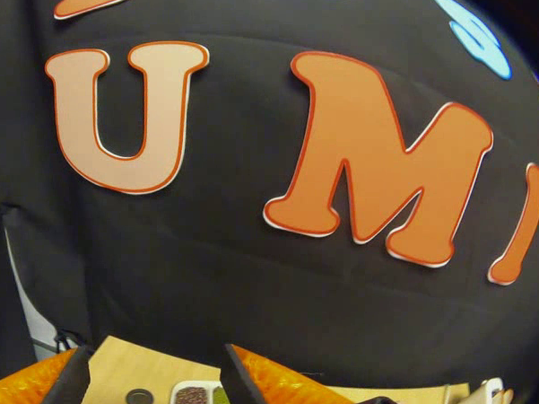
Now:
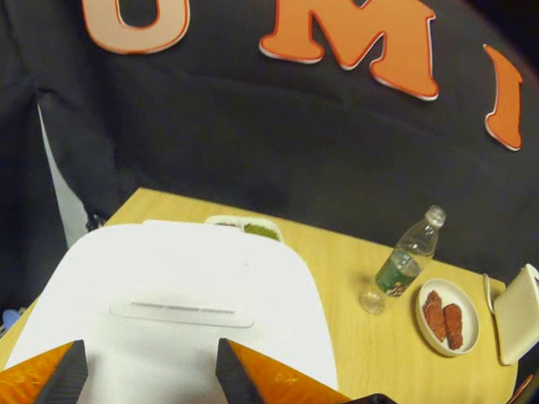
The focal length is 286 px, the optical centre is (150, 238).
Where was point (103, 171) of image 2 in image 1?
[73, 292]
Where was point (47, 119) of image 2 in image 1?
[14, 238]
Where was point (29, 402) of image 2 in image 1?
on the gripper
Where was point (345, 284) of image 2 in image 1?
out of view
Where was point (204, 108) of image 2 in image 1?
[178, 269]
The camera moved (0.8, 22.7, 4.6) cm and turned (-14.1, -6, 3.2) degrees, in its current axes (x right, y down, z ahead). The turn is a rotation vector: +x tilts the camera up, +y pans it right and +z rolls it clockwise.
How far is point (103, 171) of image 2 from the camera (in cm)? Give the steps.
Match in image 1: (73, 292)
Lens distortion: too large to triangulate
Depth by eye ≈ 92.1 cm
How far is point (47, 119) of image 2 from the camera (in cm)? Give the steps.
Match in image 1: (14, 238)
Lens distortion: too large to triangulate
Depth by eye ≈ 76.5 cm
